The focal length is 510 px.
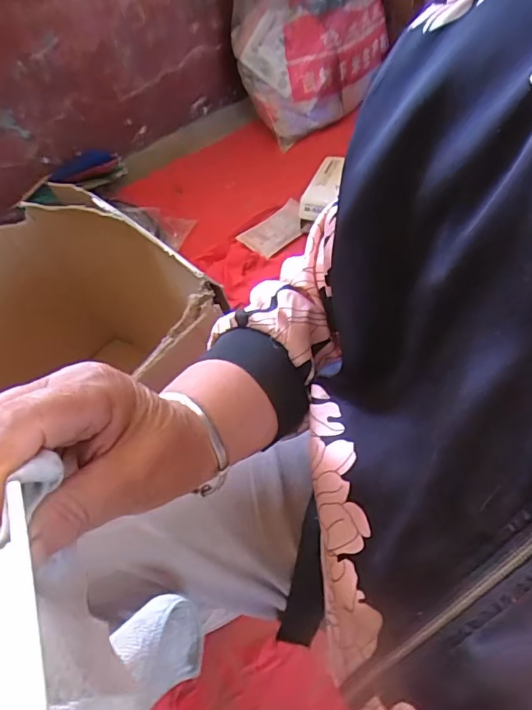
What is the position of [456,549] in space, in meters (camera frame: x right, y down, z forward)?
(0.087, 0.088, 0.234)

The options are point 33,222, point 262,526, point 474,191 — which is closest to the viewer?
point 474,191

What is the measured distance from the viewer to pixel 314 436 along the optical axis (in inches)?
12.27

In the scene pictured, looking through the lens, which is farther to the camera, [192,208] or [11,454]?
[192,208]

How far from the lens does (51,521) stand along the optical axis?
0.196 metres

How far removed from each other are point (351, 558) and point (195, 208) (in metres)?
1.199

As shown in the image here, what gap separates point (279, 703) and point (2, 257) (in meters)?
0.787

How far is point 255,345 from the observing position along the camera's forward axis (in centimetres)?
34.1

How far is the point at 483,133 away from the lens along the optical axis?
0.631 feet

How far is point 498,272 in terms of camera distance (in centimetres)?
19.4

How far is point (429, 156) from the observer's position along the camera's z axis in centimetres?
21.6

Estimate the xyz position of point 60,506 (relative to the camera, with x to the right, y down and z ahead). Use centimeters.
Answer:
(-7.5, 5.5, 20.0)

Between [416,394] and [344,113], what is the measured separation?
1.431 metres

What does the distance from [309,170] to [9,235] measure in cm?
93.2

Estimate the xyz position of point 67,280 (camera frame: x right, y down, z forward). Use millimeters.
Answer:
(-357, -136, 953)

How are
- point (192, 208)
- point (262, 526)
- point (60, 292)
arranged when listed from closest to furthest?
point (262, 526) → point (60, 292) → point (192, 208)

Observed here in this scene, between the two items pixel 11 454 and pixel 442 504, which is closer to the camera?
pixel 11 454

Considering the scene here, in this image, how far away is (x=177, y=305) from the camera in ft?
3.589

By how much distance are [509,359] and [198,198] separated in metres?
1.270

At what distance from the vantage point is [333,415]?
0.310 metres

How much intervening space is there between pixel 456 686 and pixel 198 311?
459 millimetres

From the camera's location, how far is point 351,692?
0.292 metres

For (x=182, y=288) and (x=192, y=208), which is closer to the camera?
(x=182, y=288)
